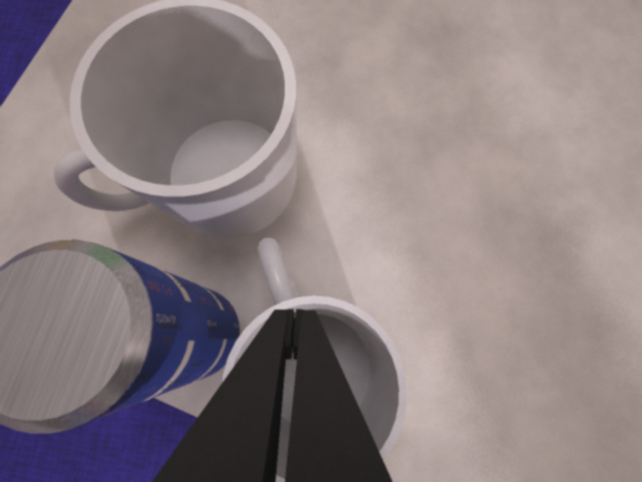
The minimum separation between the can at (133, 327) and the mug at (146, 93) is 1 inch.
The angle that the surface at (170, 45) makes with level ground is 87 deg.
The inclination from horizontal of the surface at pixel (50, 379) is 0 deg.
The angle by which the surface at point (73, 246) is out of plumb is 47 deg.
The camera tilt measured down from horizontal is 77 deg.
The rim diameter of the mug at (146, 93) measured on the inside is 3 inches.
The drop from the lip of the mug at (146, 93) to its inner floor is 4 inches.
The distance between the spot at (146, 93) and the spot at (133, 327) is 6 inches.
